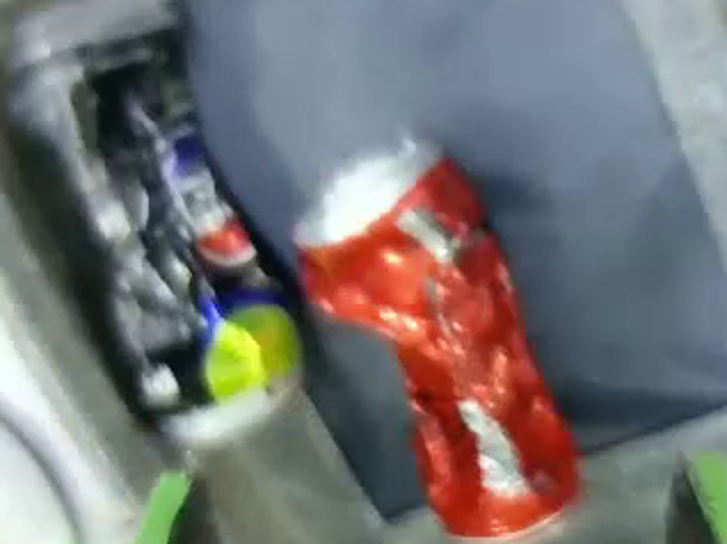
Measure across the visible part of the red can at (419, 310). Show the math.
Actual size ~ 12.7 cm
Endpoints: (355, 161), (517, 536)
Size in the image = sqrt((517 - 355)**2 + (536 - 161)**2) = 408 px
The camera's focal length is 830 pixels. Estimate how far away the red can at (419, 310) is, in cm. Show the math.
Depth = focal length * actual size / size in the image = 830 * 12.7 / 408 = 25.8 cm
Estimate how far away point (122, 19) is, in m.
0.254
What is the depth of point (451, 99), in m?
0.263
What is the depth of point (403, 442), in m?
0.299
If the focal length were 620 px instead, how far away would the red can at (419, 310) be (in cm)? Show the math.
Depth = focal length * actual size / size in the image = 620 * 12.7 / 408 = 19.3 cm
